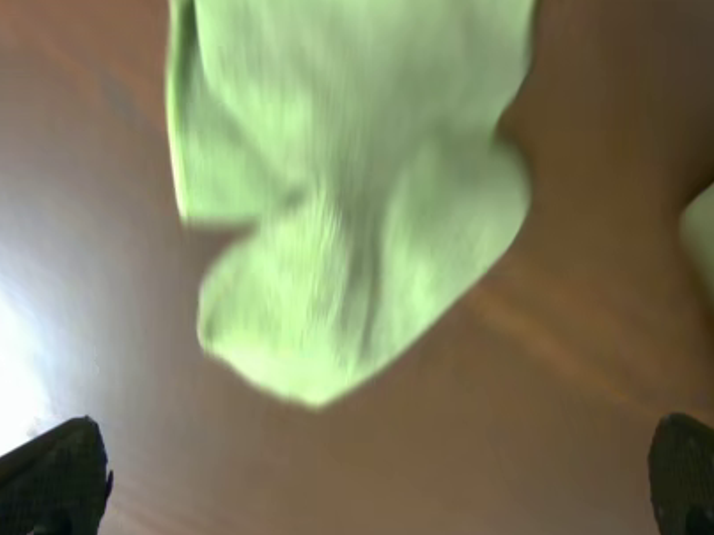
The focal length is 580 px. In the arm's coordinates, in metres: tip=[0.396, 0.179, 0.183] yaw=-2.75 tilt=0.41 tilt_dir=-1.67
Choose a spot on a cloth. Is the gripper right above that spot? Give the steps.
Cloth: at (348, 36)
Where the gripper would land: (293, 293)
Error right in the picture ≈ 0.026 m
Error up in the picture ≈ 0.123 m
Picture right, in the arm's axes = (cos(yaw), sin(yaw)) = (cos(-2.75), sin(-2.75)) = (-0.924, -0.382)
Picture up, in the arm's axes = (-sin(yaw), cos(yaw)) = (0.382, -0.924)
Move = error right · picture right + error up · picture up = 0.026 · (-0.924, -0.382) + 0.123 · (0.382, -0.924) = (0.023, -0.124) m
New position = tip + move = (0.396, 0.179) + (0.023, -0.124) = (0.419, 0.055) m
Length of the move = √(0.023² + (-0.124)²) = 0.126 m
Lined up (within 0.02 m)? 0.126 ≥ 0.02, so no
